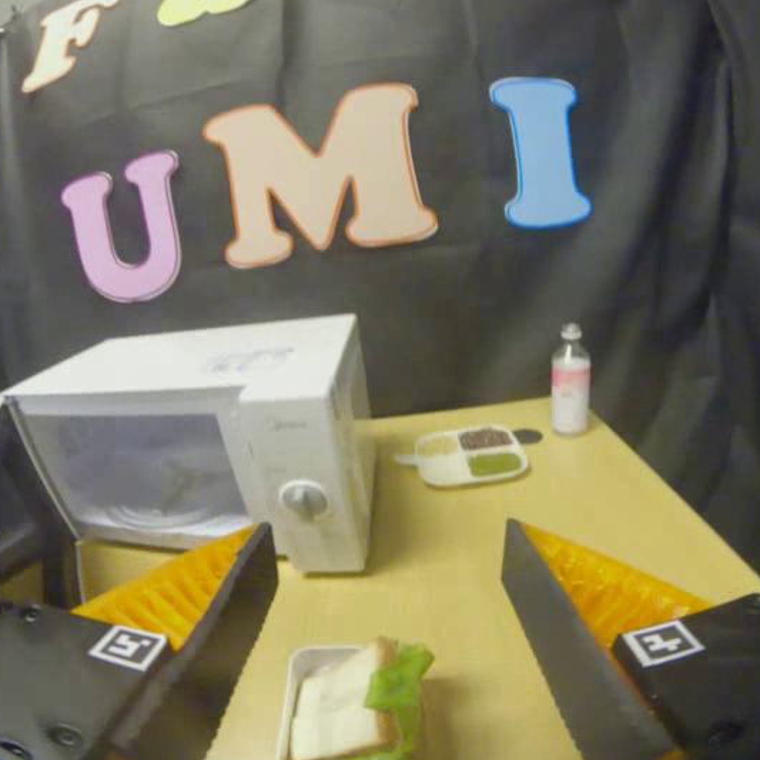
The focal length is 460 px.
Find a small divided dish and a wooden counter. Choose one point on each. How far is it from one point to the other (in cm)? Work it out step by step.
Small divided dish: pixel (465, 455), depth ≈ 65.9 cm
Wooden counter: pixel (462, 556), depth ≈ 46.1 cm
Difference across the image ≈ 8.7 cm
Depth difference = 65.9 - 46.1 = 19.8 cm
Total distance = sqrt(difference across the image^2 + depth difference^2) = sqrt(8.7^2 + 19.8^2) = 21.6 cm
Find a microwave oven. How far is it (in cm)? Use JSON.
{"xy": [245, 431], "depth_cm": 38.4}
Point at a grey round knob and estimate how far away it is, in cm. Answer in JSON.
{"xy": [304, 498], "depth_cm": 39.6}
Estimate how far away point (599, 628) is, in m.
0.078
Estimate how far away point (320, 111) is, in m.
0.694
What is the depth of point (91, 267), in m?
0.755
